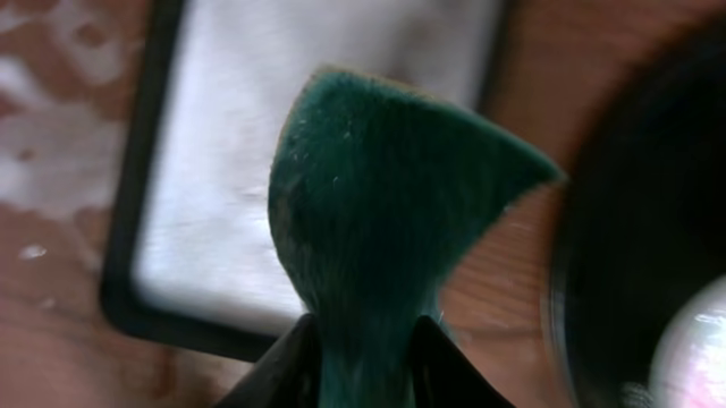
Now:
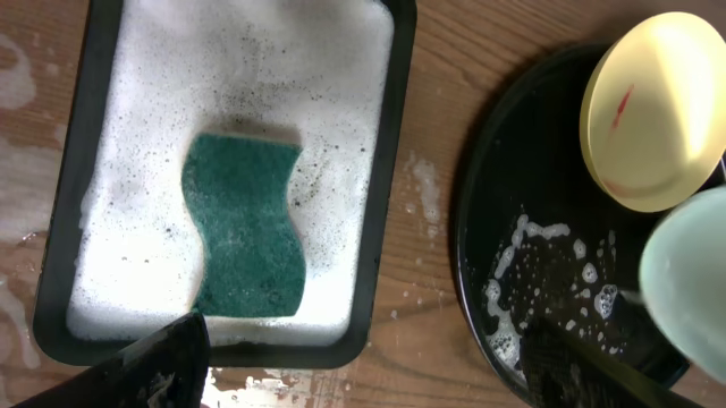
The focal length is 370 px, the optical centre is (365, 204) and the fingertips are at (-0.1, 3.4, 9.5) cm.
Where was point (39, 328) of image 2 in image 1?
[106, 290]
